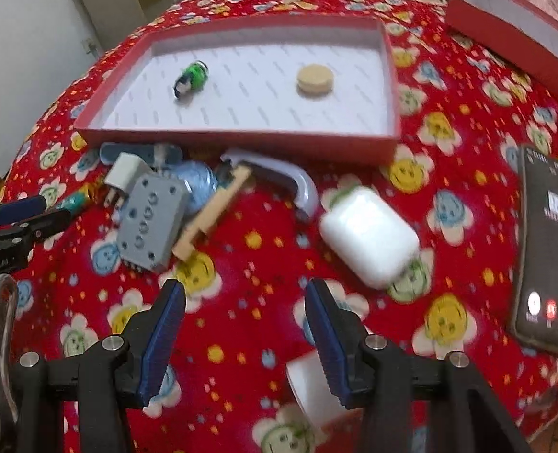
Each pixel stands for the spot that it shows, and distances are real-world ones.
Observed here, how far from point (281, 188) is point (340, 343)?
0.436 ft

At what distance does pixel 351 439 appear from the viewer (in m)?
0.124

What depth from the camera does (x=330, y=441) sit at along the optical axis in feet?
0.409

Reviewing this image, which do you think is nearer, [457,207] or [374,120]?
[457,207]

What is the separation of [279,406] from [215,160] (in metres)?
0.174

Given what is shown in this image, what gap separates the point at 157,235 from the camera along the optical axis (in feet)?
0.584

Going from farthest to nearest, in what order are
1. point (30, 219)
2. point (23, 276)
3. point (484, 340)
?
point (23, 276)
point (30, 219)
point (484, 340)

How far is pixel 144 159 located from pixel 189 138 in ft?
0.160

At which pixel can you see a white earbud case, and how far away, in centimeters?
(369,243), 15.6 centimeters

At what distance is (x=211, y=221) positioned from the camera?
0.182m

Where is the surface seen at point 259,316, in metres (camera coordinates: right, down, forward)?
(-0.010, 0.052, 0.165)

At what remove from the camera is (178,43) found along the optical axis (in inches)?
11.67

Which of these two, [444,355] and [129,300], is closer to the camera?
[444,355]

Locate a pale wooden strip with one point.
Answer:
[210,214]

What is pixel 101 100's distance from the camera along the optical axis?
9.79 inches

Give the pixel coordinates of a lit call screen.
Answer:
[548, 248]

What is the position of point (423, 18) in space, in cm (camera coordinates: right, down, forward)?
(23.4, -31.0, 33.0)

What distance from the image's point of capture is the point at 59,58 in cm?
96.7

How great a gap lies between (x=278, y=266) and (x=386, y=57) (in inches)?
8.15

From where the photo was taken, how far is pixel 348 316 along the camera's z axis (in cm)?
9.4
